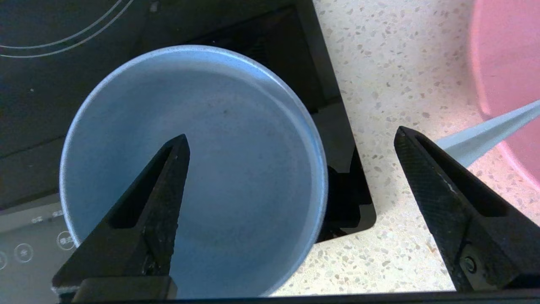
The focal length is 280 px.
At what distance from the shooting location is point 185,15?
0.558 ft

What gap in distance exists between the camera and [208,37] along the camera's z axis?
0.170m

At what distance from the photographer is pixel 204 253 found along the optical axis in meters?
0.160

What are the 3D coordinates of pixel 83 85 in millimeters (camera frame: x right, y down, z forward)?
(-120, -45, 175)

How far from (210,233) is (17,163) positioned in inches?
5.42

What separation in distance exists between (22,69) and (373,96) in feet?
0.742

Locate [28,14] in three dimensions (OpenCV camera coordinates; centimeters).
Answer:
(-15.8, -9.1, 17.7)

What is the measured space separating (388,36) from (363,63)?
0.022 metres

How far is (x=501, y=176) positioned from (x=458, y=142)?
0.171ft

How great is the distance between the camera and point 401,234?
165 millimetres

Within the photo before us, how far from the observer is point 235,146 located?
0.166 metres

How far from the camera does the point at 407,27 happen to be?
0.530ft

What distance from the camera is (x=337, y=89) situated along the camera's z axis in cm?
16.5

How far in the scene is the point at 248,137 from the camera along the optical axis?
164 mm

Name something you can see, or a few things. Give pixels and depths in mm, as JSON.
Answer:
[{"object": "blue-grey bowl", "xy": [236, 168], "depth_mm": 167}]
